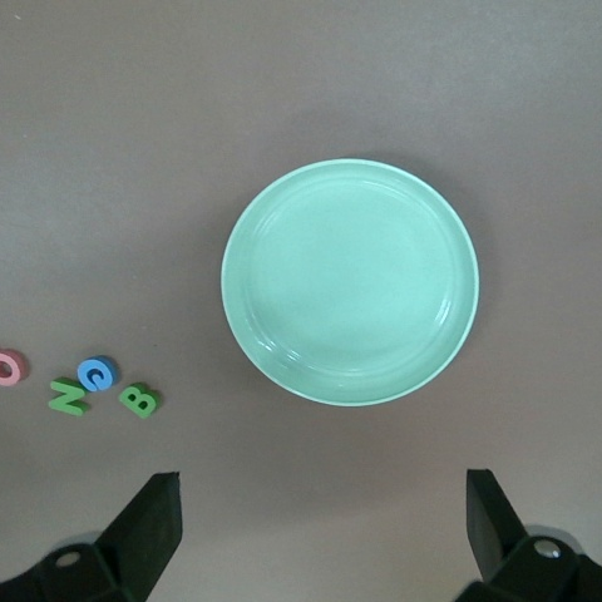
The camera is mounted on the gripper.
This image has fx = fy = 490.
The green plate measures eight inches across.
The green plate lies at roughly fifteen inches from the camera.
